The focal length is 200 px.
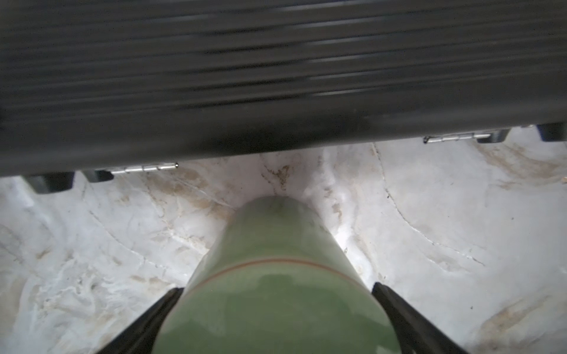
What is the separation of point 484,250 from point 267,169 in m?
0.174

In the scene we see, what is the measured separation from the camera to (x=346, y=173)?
0.453ft

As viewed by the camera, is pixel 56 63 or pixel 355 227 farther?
pixel 355 227

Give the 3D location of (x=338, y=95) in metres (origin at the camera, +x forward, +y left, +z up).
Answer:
(0.071, -0.021, 0.030)

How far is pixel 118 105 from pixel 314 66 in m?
0.070

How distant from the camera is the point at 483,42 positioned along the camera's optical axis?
68 millimetres

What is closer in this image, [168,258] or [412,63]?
[412,63]

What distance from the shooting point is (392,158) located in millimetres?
137

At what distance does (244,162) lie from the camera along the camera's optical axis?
0.135 meters

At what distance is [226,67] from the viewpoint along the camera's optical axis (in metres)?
0.068

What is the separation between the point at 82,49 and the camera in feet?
0.216

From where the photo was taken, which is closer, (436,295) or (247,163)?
(247,163)

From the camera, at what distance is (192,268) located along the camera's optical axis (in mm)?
148

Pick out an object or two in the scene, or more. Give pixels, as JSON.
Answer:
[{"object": "sage-green glazed ceramic tea canister", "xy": [276, 242]}]

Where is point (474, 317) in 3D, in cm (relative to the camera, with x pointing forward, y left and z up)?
(16.2, -15.8, -10.1)

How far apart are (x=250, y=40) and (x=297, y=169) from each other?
82 mm

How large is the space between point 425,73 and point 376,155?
7.1 centimetres

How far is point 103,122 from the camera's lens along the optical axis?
7.0cm
